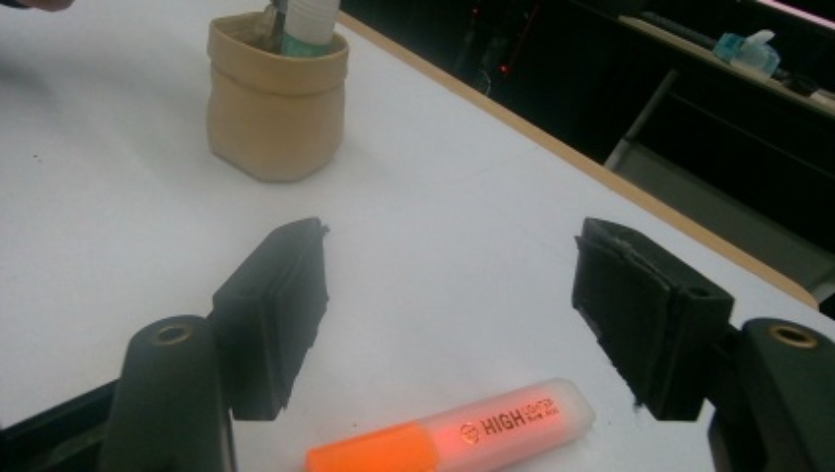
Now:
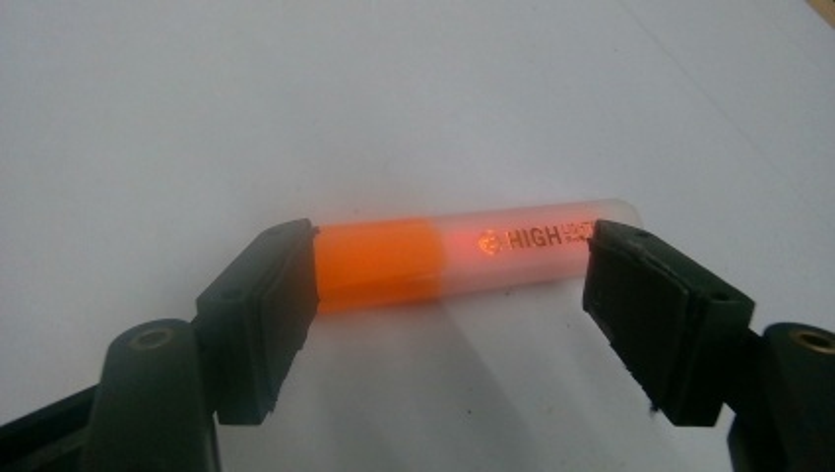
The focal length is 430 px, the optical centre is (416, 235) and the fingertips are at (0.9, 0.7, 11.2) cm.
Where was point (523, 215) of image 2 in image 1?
[489, 404]
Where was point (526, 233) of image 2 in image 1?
[496, 419]
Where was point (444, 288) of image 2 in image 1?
out of view
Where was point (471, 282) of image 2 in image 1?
[462, 470]
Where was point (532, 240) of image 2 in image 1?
[502, 425]
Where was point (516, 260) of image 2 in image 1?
[494, 445]
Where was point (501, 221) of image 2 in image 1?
[474, 412]
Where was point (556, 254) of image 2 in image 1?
[523, 434]
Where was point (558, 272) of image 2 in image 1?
[529, 449]
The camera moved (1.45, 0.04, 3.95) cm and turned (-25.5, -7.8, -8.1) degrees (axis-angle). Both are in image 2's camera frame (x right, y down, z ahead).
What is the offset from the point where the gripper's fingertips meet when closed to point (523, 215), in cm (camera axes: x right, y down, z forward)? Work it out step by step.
In image 1: (489, 404)
Lens distortion: small, but the shift is too small to rely on once the turn is undone
Depth by eye: about 13.8 cm
Right of the camera = (x - centre x) * depth / focal length = (523 - 416) * 13.8 / 430 = 3.4 cm
Down from the camera = (y - centre y) * depth / focal length = (215 - 235) * 13.8 / 430 = -0.6 cm
From the fingertips = (right, down, depth) - fingertips = (3.4, -0.6, 13.8) - (0.9, 0.7, 11.2) = (2.5, -1.3, 2.6) cm
Between the fingers? no
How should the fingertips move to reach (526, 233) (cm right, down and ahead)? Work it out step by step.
In image 1: (496, 419)
Lens distortion: small
Corrected for the turn = (496, 419) rotated by (25.5, 7.8, 8.1) degrees = (537, 233)
Shift in x = 537 - 526 = 11 px
Pixels from centre = 537 - 416 = 121 px
Depth = (focal length * move right - pixels from centre * move ahead) / shift = (430 * 1.45 - 121 * 3.95) / 11 = (623.5 - 477.95) / 11 = 145.55 / 11 = 13.2 cm
Right of the camera = (x - centre x) * depth / focal length = (526 - 416) * 13.2 / 430 = 3.4 cm
Down from the camera = (y - centre y) * depth / focal length = (233 - 235) * 13.2 / 430 = -0.1 cm
From the fingertips = (right, down, depth) - fingertips = (3.4, -0.1, 13.2) - (0.9, 0.7, 11.2) = (2.5, -0.8, 2.0) cm
Between the fingers? no
